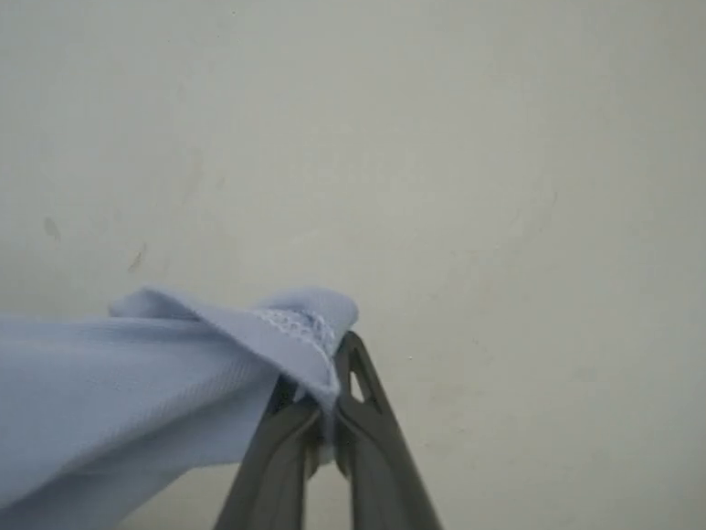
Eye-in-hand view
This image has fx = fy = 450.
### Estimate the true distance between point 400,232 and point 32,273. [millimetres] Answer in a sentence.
The segment joining point 400,232 and point 32,273 has a length of 274 millimetres.

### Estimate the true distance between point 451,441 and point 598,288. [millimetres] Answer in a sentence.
The segment joining point 451,441 and point 598,288 has a length of 176 millimetres.

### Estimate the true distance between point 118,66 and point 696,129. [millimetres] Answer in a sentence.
The segment joining point 118,66 and point 696,129 has a length of 356 millimetres.

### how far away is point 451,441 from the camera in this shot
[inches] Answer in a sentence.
Point 451,441 sits 15.5 inches from the camera.

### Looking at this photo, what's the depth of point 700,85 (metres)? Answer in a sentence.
Point 700,85 lies at roughly 0.279 metres from the camera.

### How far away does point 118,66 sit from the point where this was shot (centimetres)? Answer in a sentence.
In this image, the depth of point 118,66 is roughly 26.6 centimetres.

